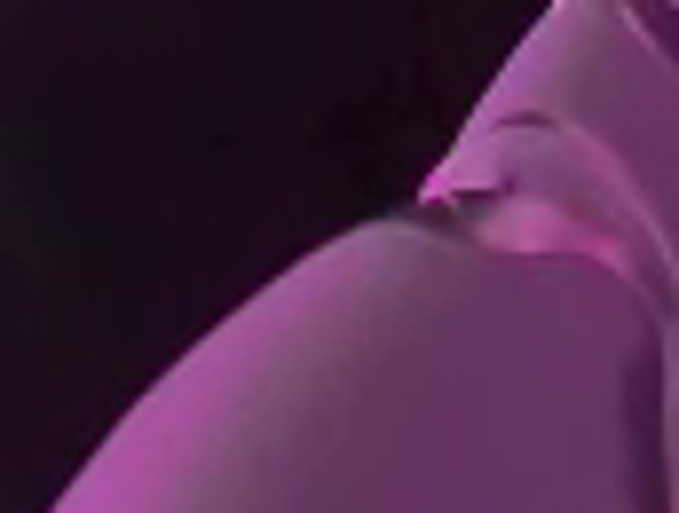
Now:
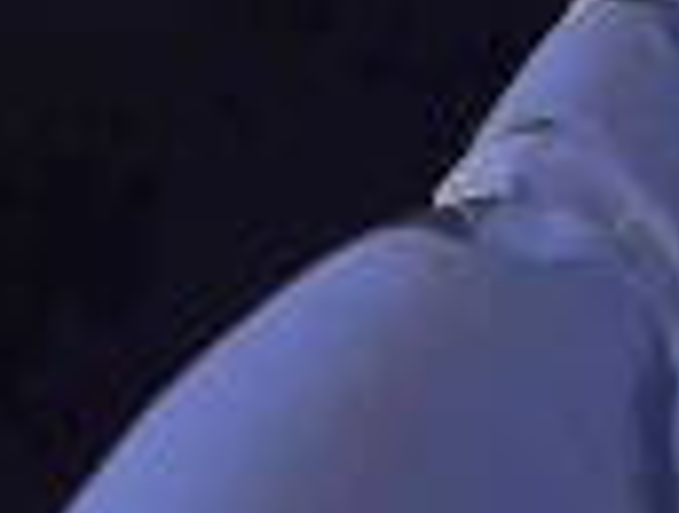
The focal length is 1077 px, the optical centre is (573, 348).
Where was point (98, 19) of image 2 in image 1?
[312, 6]
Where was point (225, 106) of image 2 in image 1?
[453, 81]
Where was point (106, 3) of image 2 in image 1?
out of view
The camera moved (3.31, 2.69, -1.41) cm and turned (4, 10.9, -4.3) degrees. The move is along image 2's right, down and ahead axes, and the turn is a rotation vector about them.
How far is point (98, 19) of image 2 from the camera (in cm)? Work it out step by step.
In image 1: (312, 6)
Lens distortion: too large to triangulate
Depth by eye ≈ 72.8 cm
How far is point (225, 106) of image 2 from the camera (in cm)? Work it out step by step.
In image 1: (453, 81)
Lens distortion: too large to triangulate
Depth by eye ≈ 69.2 cm
